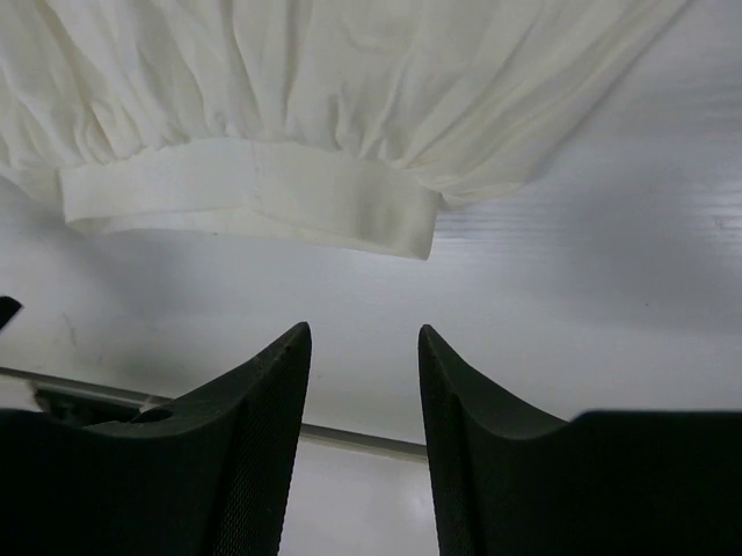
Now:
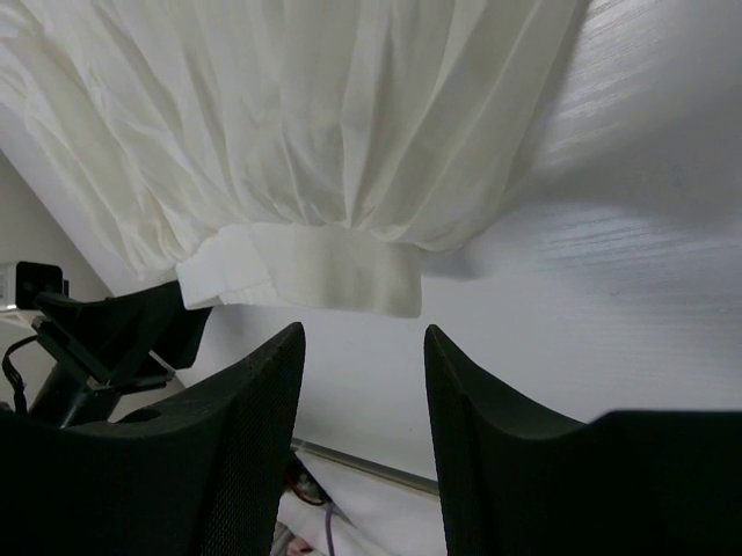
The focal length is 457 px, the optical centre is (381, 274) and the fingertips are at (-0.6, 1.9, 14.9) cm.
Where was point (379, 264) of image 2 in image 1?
[411, 207]
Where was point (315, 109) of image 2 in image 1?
[449, 55]
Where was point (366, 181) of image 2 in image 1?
[444, 132]
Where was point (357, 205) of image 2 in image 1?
[422, 151]
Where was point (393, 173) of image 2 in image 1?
[475, 131]
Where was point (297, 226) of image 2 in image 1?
[344, 156]
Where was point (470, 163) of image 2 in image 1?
[535, 141]
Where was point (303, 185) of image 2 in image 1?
[388, 119]
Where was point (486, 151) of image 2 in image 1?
[550, 135]
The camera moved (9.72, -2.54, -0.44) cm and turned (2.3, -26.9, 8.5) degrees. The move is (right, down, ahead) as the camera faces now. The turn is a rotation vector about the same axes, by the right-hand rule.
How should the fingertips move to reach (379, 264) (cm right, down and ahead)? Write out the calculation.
Same point in image 1: (411, 207)
Lens distortion: small
Corrected for the turn = (411, 207) rotated by (-2.3, 26.9, -8.5) degrees = (639, 195)
Parallax in x = 639 − 379 = 260 px
Pixels from centre = 639 − 381 = 258 px
Depth = (focal length × move right − pixels from centre × move ahead) / parallax = (457 × 9.72 − 258 × (-0.44)) / 260 = (4442.04 − (-113.52)) / 260 = 4555.56 / 260 = 17.5 cm
Right of the camera = (x − centre x) × depth / focal length = (379 − 381) × 17.5 / 457 = -0.1 cm
Down from the camera = (y − centre y) × depth / focal length = (264 − 274) × 17.5 / 457 = -0.4 cm
Offset = (right, down, depth) − fingertips = (-0.1, -0.4, 17.5) − (-0.6, 1.9, 14.9) = (0.5, -2.3, 2.6) cm
Would the fingertips close on that exact spot? no
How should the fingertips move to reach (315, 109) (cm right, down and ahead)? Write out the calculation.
Same point in image 1: (449, 55)
Lens distortion: small
Corrected for the turn = (449, 55) rotated by (-2.3, 26.9, -8.5) degrees = (658, 12)
Parallax in x = 658 − 315 = 343 px
Pixels from centre = 658 − 381 = 277 px
Depth = (focal length × move right − pixels from centre × move ahead) / parallax = (457 × 9.72 − 277 × (-0.44)) / 343 = (4442.04 − (-121.88)) / 343 = 4563.92 / 343 = 13.3 cm
Right of the camera = (x − centre x) × depth / focal length = (315 − 381) × 13.3 / 457 = -1.9 cm
Down from the camera = (y − centre y) × depth / focal length = (109 − 274) × 13.3 / 457 = -4.8 cm
Offset = (right, down, depth) − fingertips = (-1.9, -4.8, 13.3) − (-0.6, 1.9, 14.9) = (-1.3, -6.7, -1.6) cm
Would the fingertips close on that exact spot? no
